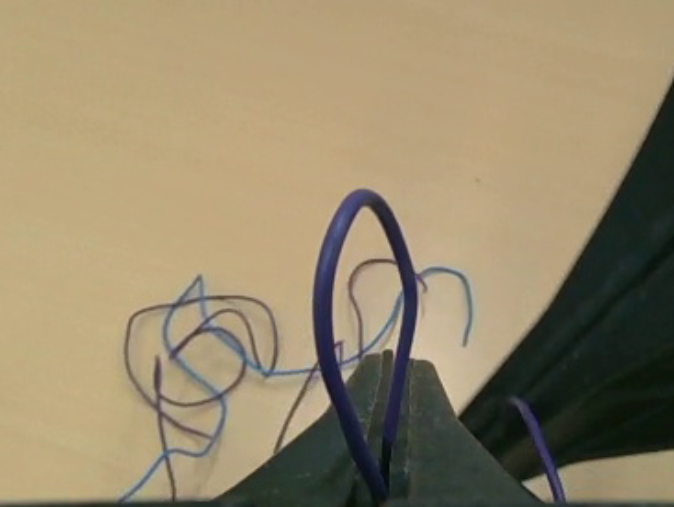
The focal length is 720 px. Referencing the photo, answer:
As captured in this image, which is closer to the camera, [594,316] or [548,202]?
[594,316]

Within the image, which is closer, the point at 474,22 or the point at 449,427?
the point at 449,427

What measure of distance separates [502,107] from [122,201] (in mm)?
262

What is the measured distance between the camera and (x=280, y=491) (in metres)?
0.079

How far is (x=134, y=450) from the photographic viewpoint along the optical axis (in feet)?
1.238

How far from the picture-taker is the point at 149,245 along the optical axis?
0.450 m

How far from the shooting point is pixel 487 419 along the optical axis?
0.482 feet

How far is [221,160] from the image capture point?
486 millimetres

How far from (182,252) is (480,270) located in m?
0.179

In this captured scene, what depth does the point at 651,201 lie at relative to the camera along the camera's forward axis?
134 millimetres

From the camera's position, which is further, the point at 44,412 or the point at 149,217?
the point at 149,217

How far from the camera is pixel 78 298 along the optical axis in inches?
16.95

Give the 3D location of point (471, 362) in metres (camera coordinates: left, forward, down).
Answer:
(-0.075, 0.395, 0.061)

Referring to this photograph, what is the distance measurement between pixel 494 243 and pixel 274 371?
0.511ft

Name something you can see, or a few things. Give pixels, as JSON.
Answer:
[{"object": "thin purple-blue cable", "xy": [359, 281]}]

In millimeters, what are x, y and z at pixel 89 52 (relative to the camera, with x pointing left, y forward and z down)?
(176, 548, -144)

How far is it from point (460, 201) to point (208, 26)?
0.242 m

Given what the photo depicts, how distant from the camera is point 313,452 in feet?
0.303
